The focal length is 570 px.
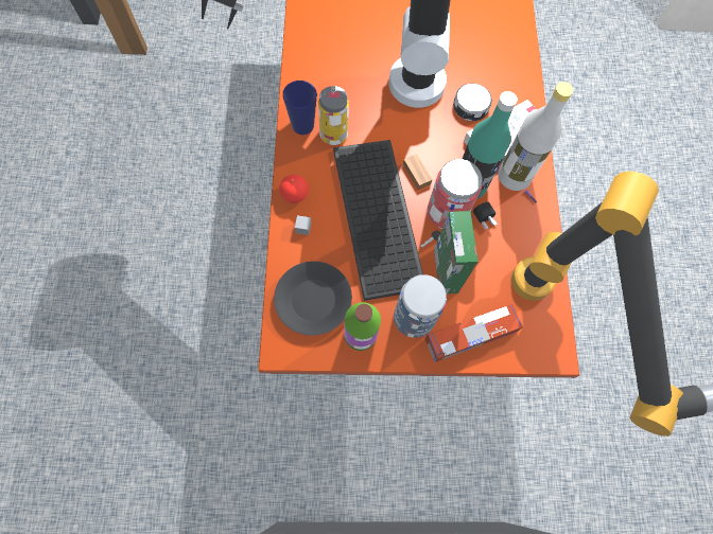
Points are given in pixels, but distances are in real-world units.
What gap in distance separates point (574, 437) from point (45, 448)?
157.3 cm

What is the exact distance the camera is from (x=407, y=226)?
1.198 m

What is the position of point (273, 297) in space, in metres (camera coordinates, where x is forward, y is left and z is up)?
(1.149, 0.167, -0.061)

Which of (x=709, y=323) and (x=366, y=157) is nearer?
(x=366, y=157)

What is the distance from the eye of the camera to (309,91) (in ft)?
4.007

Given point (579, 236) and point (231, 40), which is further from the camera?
point (231, 40)

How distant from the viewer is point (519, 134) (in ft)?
3.659

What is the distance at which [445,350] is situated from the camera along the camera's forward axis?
1082 mm

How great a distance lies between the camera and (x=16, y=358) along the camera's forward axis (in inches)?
69.61

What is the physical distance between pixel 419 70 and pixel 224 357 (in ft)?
3.472

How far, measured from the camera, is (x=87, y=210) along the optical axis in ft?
6.399

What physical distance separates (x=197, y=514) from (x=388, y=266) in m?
0.988

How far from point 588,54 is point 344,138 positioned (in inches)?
58.68

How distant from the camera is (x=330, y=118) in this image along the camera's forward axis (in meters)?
1.179

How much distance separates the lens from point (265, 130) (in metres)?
2.084

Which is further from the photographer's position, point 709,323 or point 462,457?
point 709,323

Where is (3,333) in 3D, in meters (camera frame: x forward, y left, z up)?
(1.795, 1.091, -0.205)
